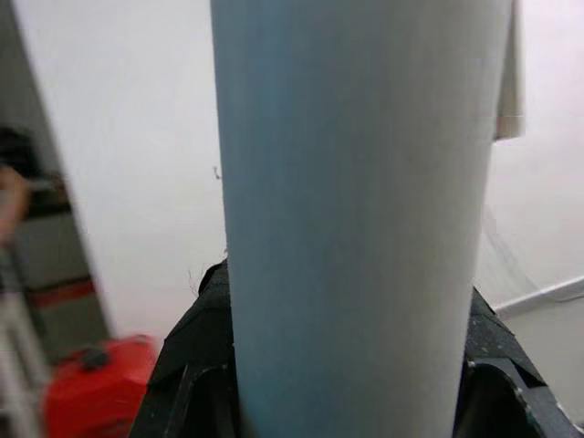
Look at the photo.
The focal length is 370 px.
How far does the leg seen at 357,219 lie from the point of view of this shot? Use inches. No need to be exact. 2 inches.
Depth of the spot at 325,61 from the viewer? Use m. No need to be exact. 0.05 meters.
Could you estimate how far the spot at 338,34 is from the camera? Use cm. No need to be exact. 5 centimeters.
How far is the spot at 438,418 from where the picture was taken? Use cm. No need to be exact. 6 centimeters.
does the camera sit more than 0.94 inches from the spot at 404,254 Yes.
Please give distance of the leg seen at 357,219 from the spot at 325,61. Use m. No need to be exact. 0.02 meters.
